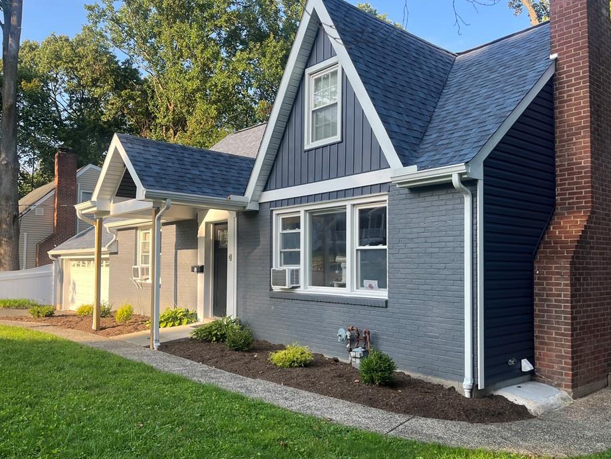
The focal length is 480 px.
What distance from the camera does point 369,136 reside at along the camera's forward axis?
7913mm

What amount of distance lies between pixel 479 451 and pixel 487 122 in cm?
444

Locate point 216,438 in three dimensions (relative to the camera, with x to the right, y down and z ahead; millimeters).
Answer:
(-838, 1968, 4478)

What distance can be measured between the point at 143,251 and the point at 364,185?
923cm

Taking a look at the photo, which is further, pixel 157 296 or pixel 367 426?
pixel 157 296

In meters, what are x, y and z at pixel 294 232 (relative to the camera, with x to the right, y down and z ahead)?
(-0.22, 0.06, 9.50)

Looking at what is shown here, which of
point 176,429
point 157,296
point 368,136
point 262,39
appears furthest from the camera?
point 262,39

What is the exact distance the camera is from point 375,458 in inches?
161

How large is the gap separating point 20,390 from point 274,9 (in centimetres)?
2665

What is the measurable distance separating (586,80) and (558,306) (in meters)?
3.36

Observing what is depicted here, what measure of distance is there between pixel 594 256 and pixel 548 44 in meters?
3.63

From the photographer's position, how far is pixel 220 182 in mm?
10376

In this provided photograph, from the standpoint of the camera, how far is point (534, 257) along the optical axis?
282 inches

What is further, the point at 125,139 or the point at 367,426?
the point at 125,139

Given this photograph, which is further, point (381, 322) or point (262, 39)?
point (262, 39)

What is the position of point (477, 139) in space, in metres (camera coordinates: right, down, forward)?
(2.36, -1.24, 6.59)

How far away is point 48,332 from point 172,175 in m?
5.14

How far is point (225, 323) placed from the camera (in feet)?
33.2

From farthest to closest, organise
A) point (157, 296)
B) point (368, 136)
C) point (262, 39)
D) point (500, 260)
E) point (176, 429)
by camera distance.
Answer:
point (262, 39) > point (157, 296) > point (368, 136) > point (500, 260) > point (176, 429)

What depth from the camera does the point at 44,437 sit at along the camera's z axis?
4.39m

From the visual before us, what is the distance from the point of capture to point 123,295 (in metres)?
15.5

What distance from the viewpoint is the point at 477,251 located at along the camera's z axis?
6.31 metres

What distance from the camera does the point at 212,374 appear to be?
7462 millimetres
